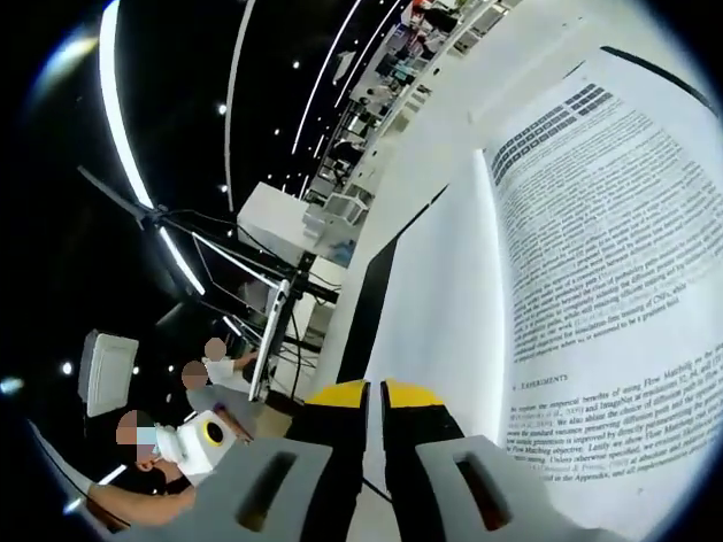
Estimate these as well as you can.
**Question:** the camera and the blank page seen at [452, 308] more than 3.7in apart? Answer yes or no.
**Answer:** Yes.

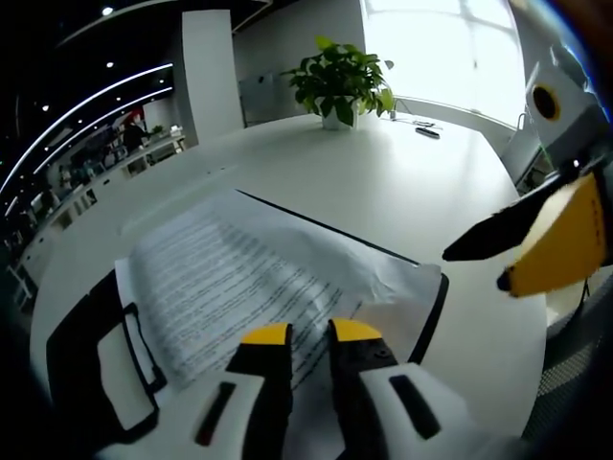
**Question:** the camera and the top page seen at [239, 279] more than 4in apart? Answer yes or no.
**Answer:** Yes.

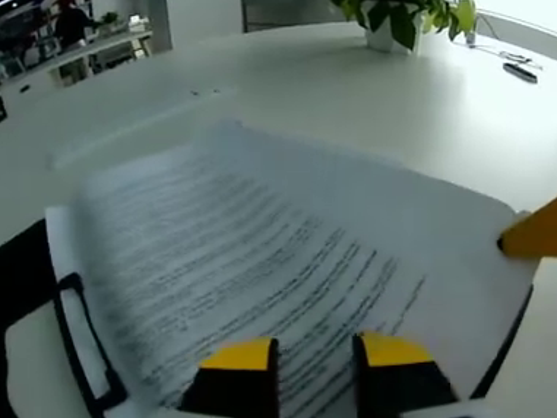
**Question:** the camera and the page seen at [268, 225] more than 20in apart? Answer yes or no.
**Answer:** No.

